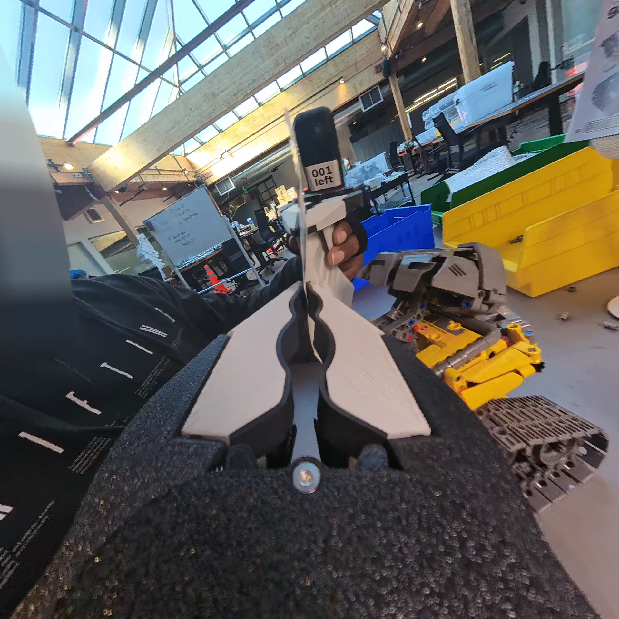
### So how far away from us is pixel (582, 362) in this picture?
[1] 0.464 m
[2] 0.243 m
2

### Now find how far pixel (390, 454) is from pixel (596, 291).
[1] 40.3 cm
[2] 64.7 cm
1

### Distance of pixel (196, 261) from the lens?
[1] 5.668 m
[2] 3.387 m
2

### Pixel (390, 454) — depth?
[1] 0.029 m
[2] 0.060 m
2

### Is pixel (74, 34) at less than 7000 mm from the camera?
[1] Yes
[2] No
1

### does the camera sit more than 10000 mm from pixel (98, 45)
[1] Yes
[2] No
2

